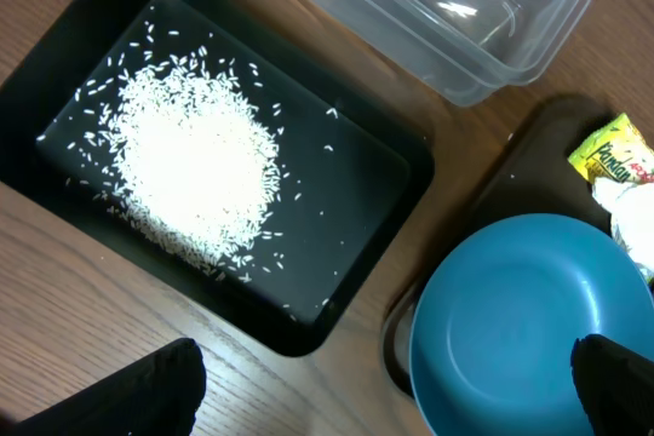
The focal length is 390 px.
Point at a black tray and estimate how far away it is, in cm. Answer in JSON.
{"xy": [357, 170], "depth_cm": 32.5}
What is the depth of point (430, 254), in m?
0.332
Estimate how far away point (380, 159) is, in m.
0.328
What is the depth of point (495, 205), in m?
0.341
